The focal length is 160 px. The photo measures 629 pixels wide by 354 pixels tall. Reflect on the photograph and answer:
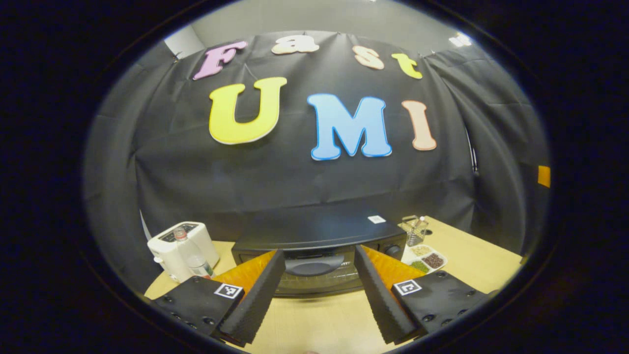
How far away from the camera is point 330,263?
23.3 centimetres

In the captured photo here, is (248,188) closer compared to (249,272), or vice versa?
(249,272)

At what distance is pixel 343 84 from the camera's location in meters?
0.589

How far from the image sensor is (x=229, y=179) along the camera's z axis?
54.1 cm

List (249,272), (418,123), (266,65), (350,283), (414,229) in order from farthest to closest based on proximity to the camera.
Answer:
(418,123) > (266,65) > (414,229) > (350,283) > (249,272)

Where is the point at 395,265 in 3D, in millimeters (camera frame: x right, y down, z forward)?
(63, 75, 94)

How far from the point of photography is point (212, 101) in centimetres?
49.9

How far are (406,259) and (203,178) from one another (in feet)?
2.623

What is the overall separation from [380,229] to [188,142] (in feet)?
2.482

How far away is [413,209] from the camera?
660 mm

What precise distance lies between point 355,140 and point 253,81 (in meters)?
0.539

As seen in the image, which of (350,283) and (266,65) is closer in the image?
(350,283)

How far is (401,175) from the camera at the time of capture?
2.086 ft

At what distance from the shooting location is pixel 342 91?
0.590 meters

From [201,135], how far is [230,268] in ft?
1.919

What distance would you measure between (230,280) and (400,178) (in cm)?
72.1

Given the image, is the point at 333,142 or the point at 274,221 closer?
the point at 274,221

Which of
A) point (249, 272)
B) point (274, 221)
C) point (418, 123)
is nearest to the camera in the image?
point (249, 272)

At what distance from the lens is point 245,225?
1.863 feet

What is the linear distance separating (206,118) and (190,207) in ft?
1.444

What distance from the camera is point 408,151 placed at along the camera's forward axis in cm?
63.7

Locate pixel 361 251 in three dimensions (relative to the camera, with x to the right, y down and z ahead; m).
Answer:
(0.045, 0.078, 0.132)

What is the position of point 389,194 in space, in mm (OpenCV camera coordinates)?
(329, 71, 634)
